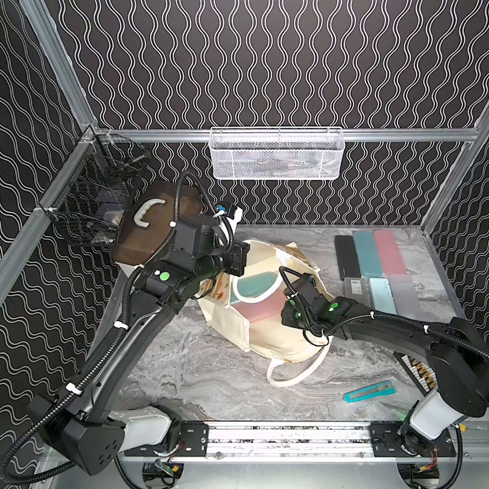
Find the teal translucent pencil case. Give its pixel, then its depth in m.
(371, 265), 1.090 m
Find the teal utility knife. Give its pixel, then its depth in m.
(375, 390), 0.834 m
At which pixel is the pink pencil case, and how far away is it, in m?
(393, 262), 1.120 m
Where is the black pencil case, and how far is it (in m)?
(348, 261), 1.119 m
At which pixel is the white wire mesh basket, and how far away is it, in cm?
(232, 153), 86.4 cm
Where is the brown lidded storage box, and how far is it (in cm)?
(155, 209), 101.1 cm
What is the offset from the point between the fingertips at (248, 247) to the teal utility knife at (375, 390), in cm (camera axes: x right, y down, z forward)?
34.1, 38.7, 11.6
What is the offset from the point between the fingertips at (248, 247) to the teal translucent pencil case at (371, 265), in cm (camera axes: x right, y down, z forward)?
41.7, 5.2, 37.1
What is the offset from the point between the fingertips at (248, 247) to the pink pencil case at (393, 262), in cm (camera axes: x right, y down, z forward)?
50.8, 4.1, 40.2
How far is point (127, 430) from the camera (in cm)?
49.9
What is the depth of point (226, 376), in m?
0.862
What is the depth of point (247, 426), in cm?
78.7
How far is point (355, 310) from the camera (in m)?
0.618
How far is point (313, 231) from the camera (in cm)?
121.5
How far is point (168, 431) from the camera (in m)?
0.650
